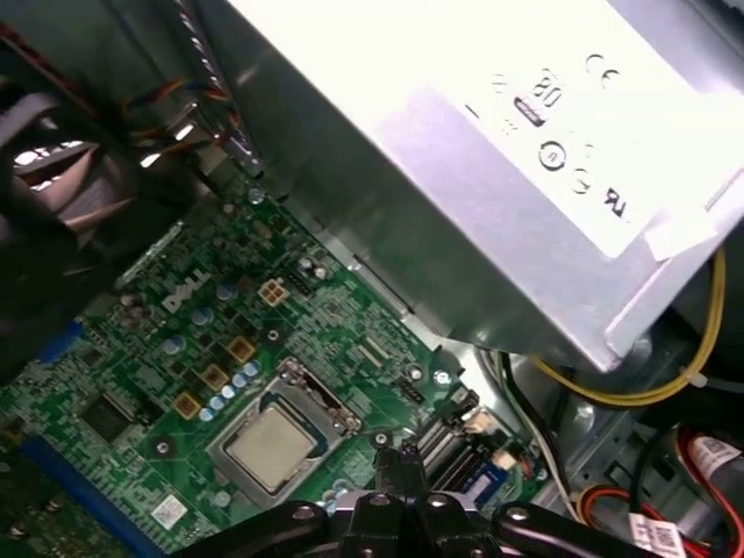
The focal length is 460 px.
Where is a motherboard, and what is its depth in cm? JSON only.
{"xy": [241, 377], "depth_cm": 22.0}
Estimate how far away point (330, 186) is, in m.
0.159
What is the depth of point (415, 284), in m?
0.183
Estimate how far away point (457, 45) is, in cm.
9.9
